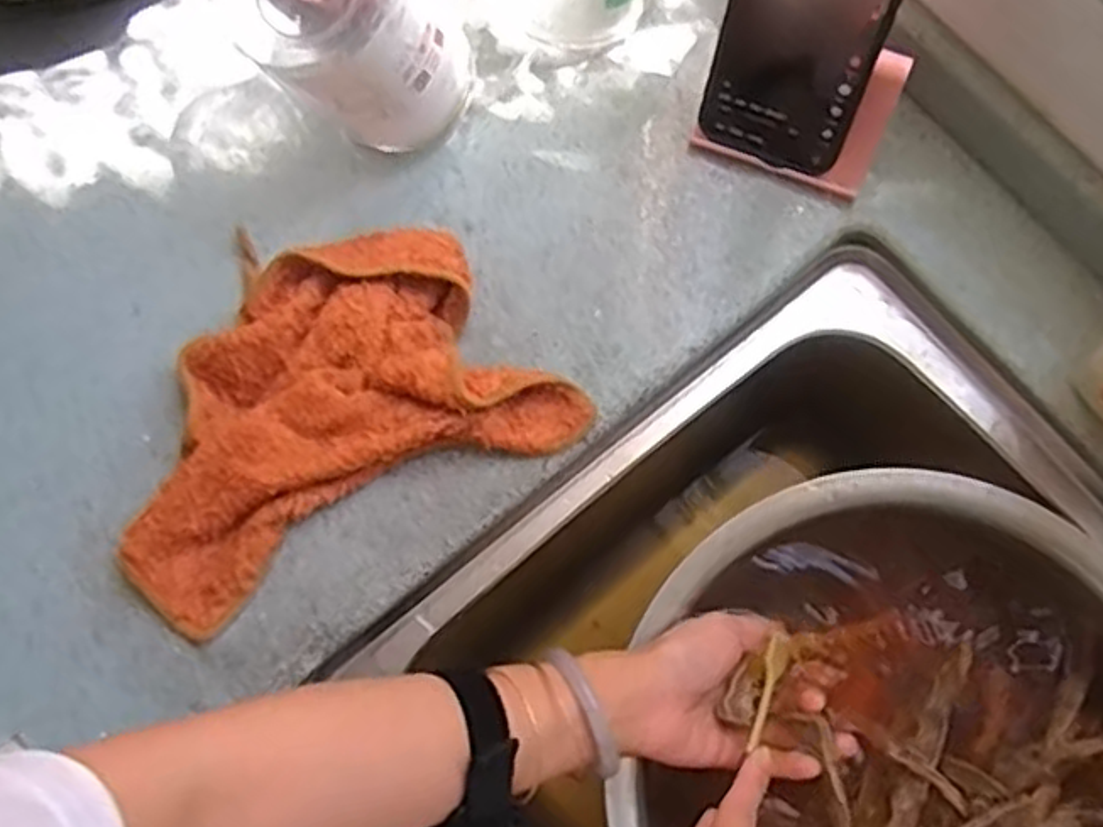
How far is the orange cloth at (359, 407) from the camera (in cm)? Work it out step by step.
Opposite edges: (150, 607), (571, 383)
Actual size ≈ 24.1 cm
Size in the image = √((571 - 150)² + (607 - 383)²) = 477 px
Focal length ≈ 960 px
Depth = focal length · actual size / size in the image = 960 · 24.1 / 477 = 48.5 cm
